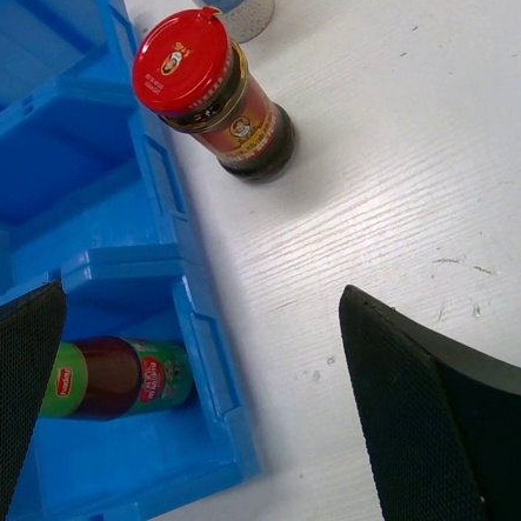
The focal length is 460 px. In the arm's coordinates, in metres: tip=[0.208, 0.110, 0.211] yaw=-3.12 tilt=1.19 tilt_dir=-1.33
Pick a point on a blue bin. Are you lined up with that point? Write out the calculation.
Blue bin: pixel (58, 185)
Spot straight below the gripper: (347, 333)
Error right in the picture ≈ -0.267 m
Error up in the picture ≈ 0.147 m
Picture right, in the arm's axes = (cos(yaw), sin(yaw)) = (cos(-3.12), sin(-3.12)) = (-1.000, -0.022)
Picture up, in the arm's axes = (-sin(yaw), cos(yaw)) = (0.022, -1.000)
Move = error right × picture right + error up × picture up = -0.267 × (-1.000, -0.022) + 0.147 × (0.022, -1.000) = (0.270, -0.141) m
New position = tip + move = (0.208, 0.110) + (0.270, -0.141) = (0.478, -0.031) m
Distance to move = √(0.270² + (-0.141)²) = 0.305 m
Lined up (within 0.02 m)? 0.305 ≥ 0.02, so no
